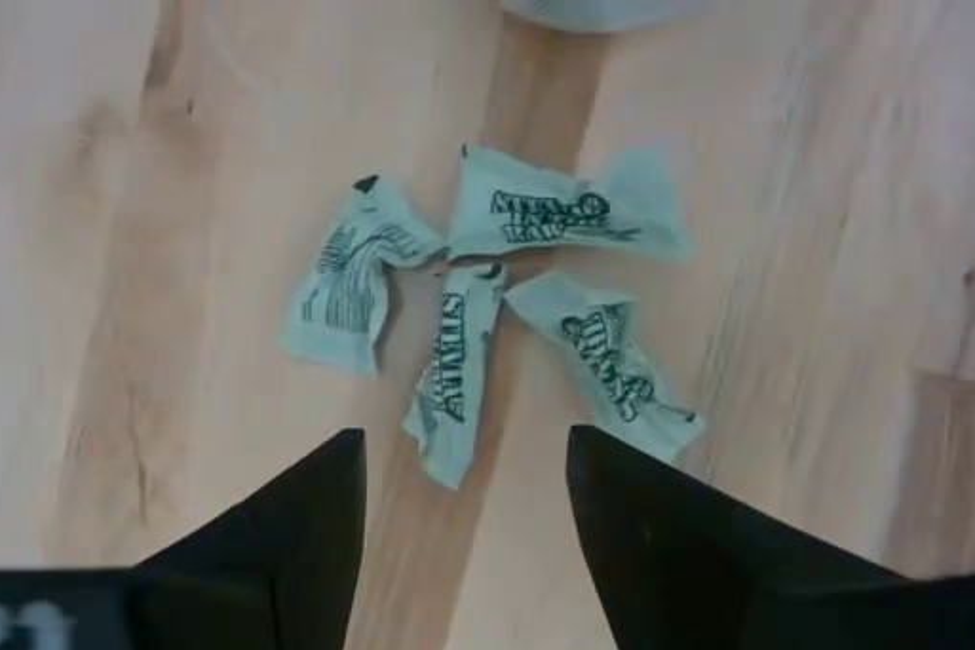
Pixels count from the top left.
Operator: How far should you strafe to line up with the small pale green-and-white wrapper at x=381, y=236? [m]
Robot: Roughly 0.02 m to the left for the small pale green-and-white wrapper at x=381, y=236.
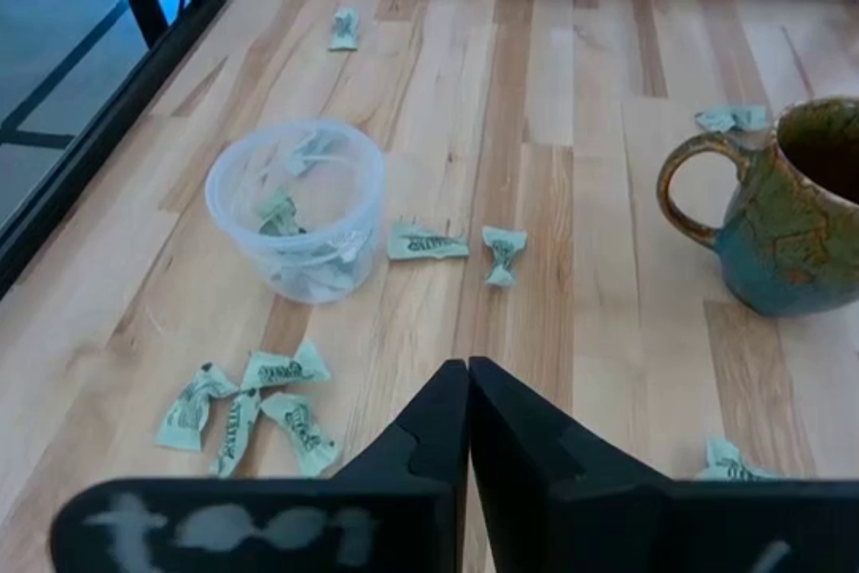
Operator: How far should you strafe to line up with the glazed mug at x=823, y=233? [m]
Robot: Roughly 0.19 m to the right for the glazed mug at x=823, y=233.
